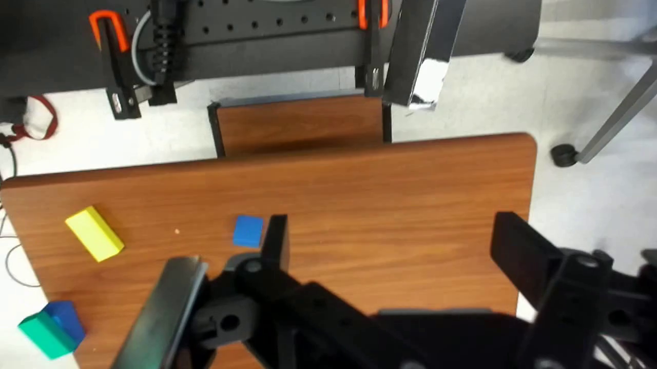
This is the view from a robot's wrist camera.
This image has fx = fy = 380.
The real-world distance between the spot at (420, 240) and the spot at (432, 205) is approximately 47 mm.
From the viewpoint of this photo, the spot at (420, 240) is 444 mm away.
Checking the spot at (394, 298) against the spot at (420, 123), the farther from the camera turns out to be the spot at (420, 123).
